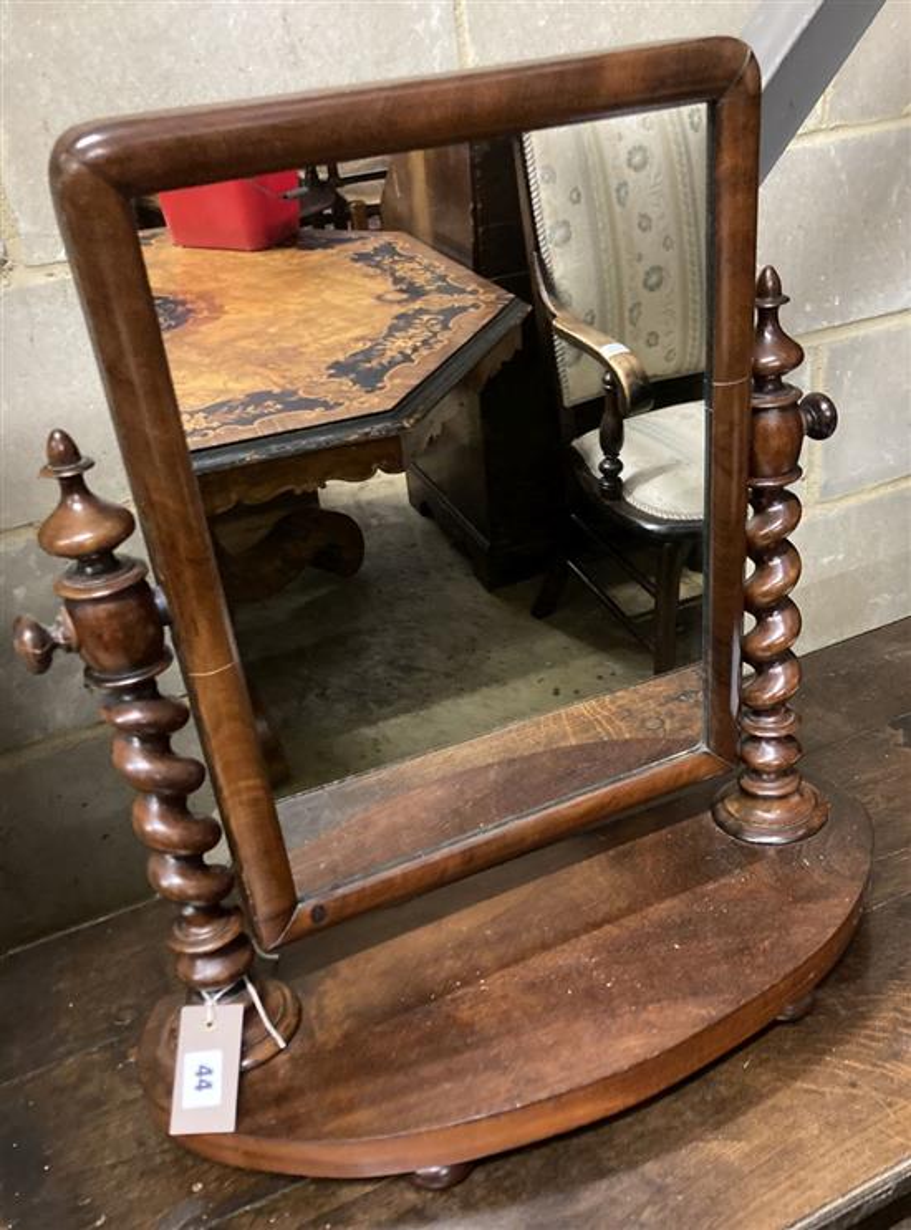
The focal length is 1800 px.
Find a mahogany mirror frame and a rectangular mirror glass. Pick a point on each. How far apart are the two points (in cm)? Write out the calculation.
Mahogany mirror frame: at (164, 449), depth ~ 92.4 cm
Rectangular mirror glass: at (456, 469), depth ~ 106.8 cm
Gap across the image ~ 15.0 cm
Depth gap = 106.8 - 92.4 = 14.4 cm
Straight-line distance = sqrt(gap across the image**2 + depth gap**2) = sqrt(15.0**2 + 14.4**2) = 20.8 cm
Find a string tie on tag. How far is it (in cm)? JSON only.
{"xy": [257, 1005], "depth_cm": 106.8}
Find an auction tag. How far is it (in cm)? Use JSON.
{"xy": [207, 1070], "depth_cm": 104.5}
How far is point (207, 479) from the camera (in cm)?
96.3
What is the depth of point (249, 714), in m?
1.009
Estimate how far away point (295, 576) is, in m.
1.026
